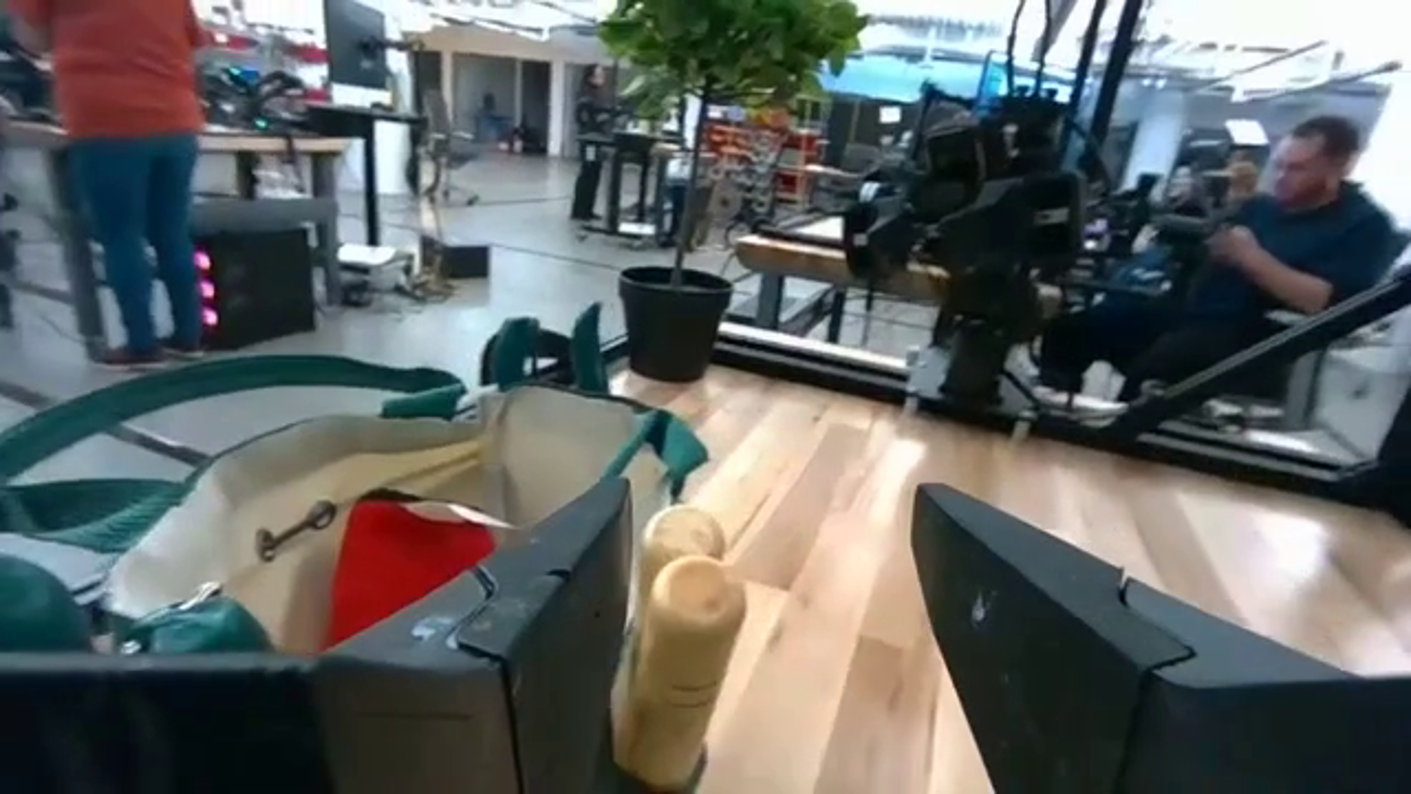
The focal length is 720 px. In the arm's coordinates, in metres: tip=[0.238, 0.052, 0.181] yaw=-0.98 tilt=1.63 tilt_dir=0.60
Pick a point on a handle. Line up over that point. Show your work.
Handle: pixel (95, 411)
Where the gripper would land: below the picture
Error right in the picture ≈ -0.177 m
Error up in the picture ≈ 0.085 m
Picture right, in the arm's axes = (cos(yaw), sin(yaw)) = (cos(-0.98), sin(-0.98)) = (0.557, -0.830)
Picture up, in the arm's axes = (-sin(yaw), cos(yaw)) = (0.830, 0.557)
Move = error right × picture right + error up × picture up = -0.177 × (0.557, -0.830) + 0.085 × (0.830, 0.557) = (-0.028, 0.194) m
Goal = tip + move = (0.238, 0.052) + (-0.028, 0.194) = (0.210, 0.246) m
Distance to move = √((-0.028)² + 0.194²) = 0.196 m
Already lined up (within 0.02 m)? 0.196 ≥ 0.02, so no
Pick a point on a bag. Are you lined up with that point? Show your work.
Bag: pixel (508, 459)
Where the gripper would land: below the picture
Error right in the picture ≈ -0.084 m
Error up in the picture ≈ 0.166 m
Picture right, in the arm's axes = (cos(yaw), sin(yaw)) = (cos(-0.98), sin(-0.98)) = (0.557, -0.830)
Picture up, in the arm's axes = (-sin(yaw), cos(yaw)) = (0.830, 0.557)
Move = error right × picture right + error up × picture up = -0.084 × (0.557, -0.830) + 0.166 × (0.830, 0.557) = (0.091, 0.162) m
Goal = tip + move = (0.238, 0.052) + (0.091, 0.162) = (0.329, 0.214) m
Distance to move = √(0.091² + 0.162²) = 0.186 m
Lined up (within 0.02 m)? 0.186 ≥ 0.02, so no
